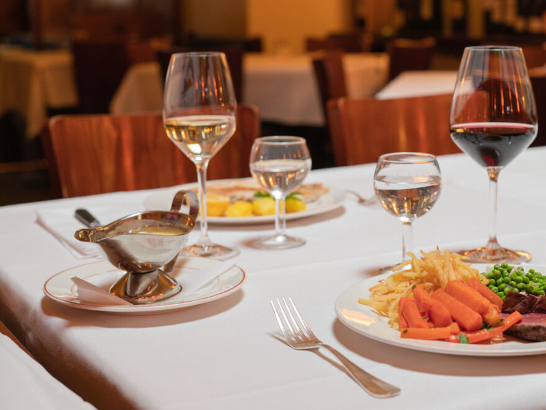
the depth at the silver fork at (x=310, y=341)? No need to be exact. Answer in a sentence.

The distance between the lens and the silver fork at (x=310, y=341) is 1.07 meters.

